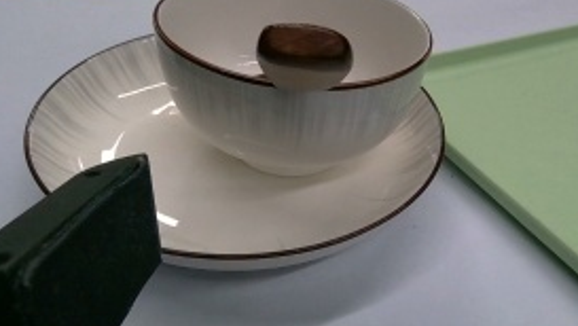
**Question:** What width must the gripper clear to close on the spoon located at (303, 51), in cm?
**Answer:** 2 centimeters wide.

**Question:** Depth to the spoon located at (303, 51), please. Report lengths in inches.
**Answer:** It's 5 inches away.

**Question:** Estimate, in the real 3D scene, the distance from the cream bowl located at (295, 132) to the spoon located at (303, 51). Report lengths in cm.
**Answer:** Roughly 4 centimeters in a straight line.

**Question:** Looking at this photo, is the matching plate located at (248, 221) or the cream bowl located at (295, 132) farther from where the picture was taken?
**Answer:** The matching plate, I'd say.

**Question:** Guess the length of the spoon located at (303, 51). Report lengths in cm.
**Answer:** 3 centimeters.

